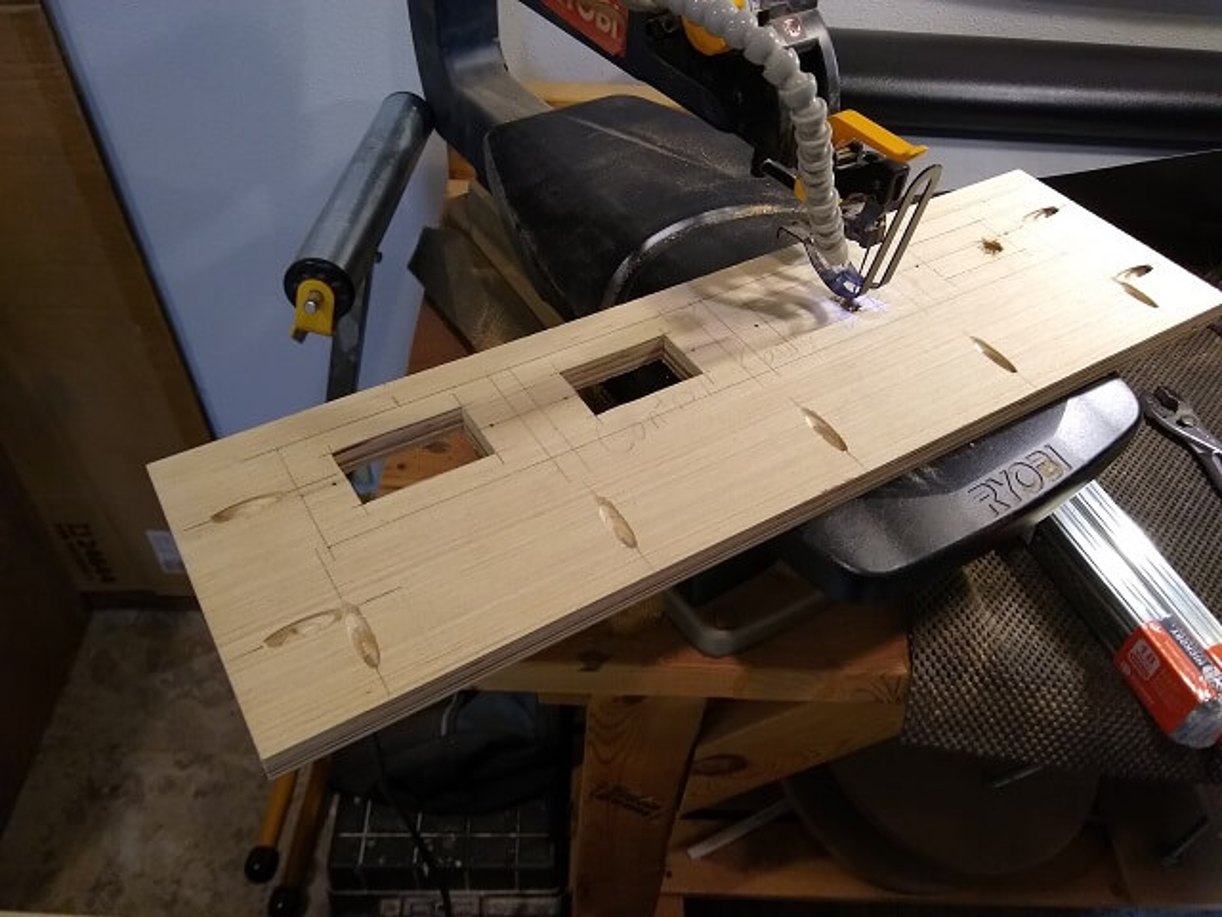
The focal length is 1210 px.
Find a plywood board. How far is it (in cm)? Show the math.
Location: (640, 463)
Edge pixels: (212, 623), (1159, 256)
Size in pixels = √((1159 − 212)² + (623 − 256)²) = 1016 px
Physical size ≈ 64.9 cm
Distance = focal length × physical size ÷ size in pixels = 1210 × 64.9 ÷ 1016 = 77.3 cm
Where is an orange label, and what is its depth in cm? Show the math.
Location: (1161, 675)
Edge pixels: (1133, 633), (1188, 713)
Size in pixels = √((1188 − 1133)² + (713 − 633)²) = 97 px
Physical size ≈ 6.9 cm
Distance = focal length × physical size ÷ size in pixels = 1210 × 6.9 ÷ 97 = 86.1 cm
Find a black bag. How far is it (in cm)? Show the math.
Location: (461, 755)
Edge pixels: (333, 776), (566, 740)
Size in pixels = √((566 − 333)² + (776 − 740)²) = 236 px
Physical size ≈ 27.9 cm
Distance = focal length × physical size ÷ size in pixels = 1210 × 27.9 ÷ 236 = 143.0 cm
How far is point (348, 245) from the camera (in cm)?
94.8
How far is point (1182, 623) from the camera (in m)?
0.875
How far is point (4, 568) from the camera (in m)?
1.532
